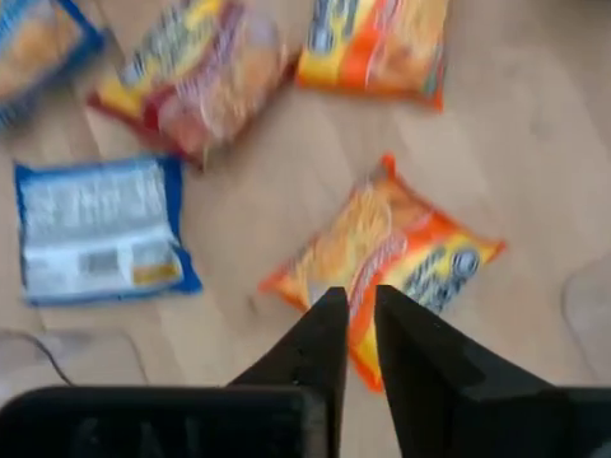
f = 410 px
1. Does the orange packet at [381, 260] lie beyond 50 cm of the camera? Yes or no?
No.
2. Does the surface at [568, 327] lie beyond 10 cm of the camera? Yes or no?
Yes.
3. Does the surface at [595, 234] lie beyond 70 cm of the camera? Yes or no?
No.
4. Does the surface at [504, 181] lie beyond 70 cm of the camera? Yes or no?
No.
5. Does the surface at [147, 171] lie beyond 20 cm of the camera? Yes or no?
Yes.
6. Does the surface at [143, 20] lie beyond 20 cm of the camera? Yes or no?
Yes.
